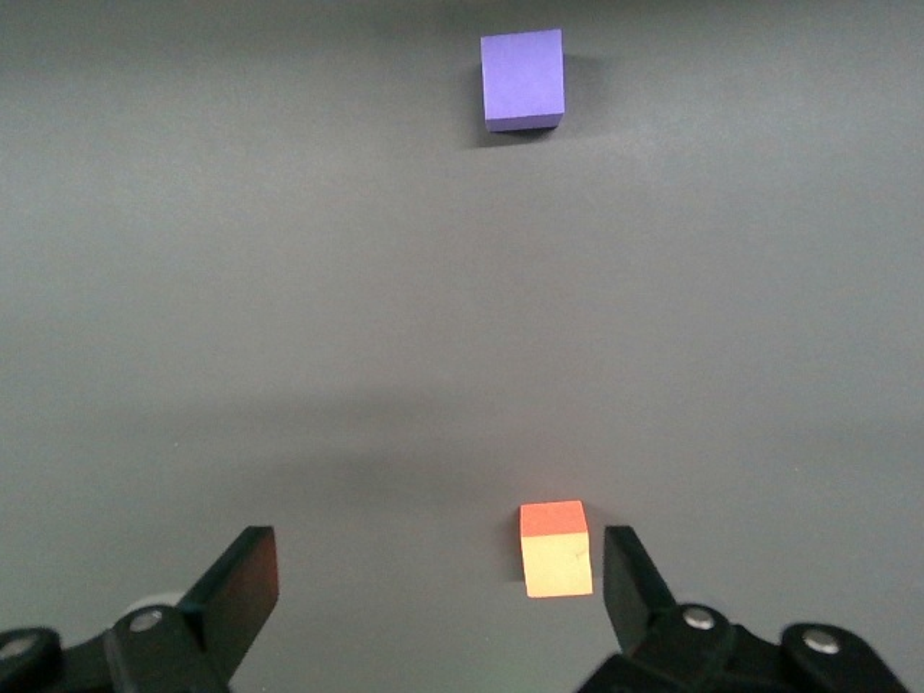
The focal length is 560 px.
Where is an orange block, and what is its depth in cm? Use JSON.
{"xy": [553, 527], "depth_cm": 51.4}
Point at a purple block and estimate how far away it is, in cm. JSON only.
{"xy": [521, 64], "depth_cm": 42.6}
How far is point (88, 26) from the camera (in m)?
0.50
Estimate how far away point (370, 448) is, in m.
0.56
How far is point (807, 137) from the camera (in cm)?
46.8
